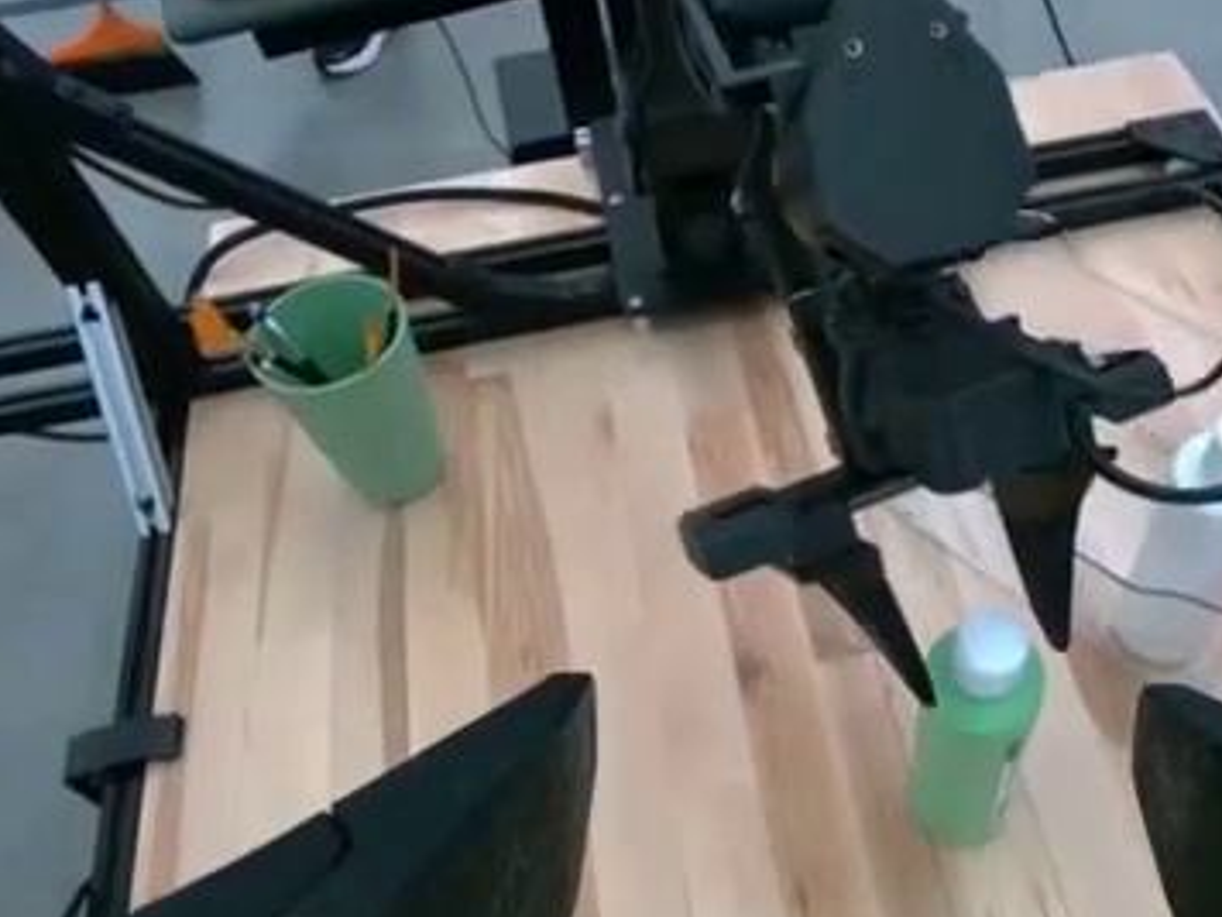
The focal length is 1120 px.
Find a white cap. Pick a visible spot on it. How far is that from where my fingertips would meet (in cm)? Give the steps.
Where the fingertips would meet: pixel (875, 725), depth ≈ 10.9 cm
White cap: pixel (990, 654), depth ≈ 41.7 cm
Ahead = object depth - fingertip depth = 41.7 - 10.9 = 30.8 cm
Right of the fingertips ≈ 7.3 cm
Down from the fingertips ≈ 2.6 cm
Distance = sqrt(ahead^2 + right^2 + down^2) = sqrt(30.8^2 + 7.3^2 + 2.6^2) = 31.8 cm
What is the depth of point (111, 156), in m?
0.594
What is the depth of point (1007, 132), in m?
0.301
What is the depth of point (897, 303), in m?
0.364
